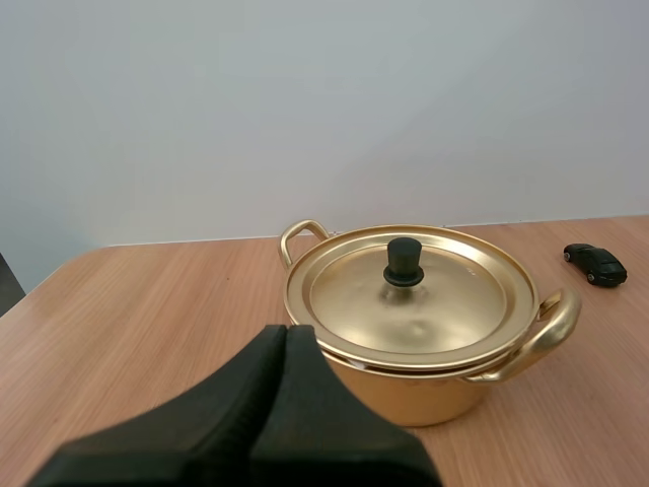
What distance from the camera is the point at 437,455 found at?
0.775 feet

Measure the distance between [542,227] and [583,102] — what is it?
14.5 centimetres

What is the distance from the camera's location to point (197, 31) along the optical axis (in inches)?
15.53

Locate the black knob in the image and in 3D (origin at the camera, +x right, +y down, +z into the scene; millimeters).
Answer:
(404,263), at (47, 14, 259)

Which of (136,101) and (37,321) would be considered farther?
(136,101)

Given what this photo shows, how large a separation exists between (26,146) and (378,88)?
411 mm

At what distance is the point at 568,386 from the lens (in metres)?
0.273

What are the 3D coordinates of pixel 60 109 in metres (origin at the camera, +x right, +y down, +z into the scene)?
(-0.302, -0.149, 0.434)

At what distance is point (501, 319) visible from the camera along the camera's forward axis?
236 millimetres

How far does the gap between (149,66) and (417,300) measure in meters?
0.368

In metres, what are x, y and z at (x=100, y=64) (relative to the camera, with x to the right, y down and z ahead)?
(-0.243, -0.187, 0.410)

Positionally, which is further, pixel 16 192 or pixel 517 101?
pixel 16 192

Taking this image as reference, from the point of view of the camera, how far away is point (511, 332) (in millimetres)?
217

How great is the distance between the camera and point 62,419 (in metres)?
0.279

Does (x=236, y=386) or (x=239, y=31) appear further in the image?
(x=239, y=31)

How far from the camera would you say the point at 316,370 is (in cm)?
8.7

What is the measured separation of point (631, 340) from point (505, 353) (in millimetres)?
172

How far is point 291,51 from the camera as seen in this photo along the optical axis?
1.322ft
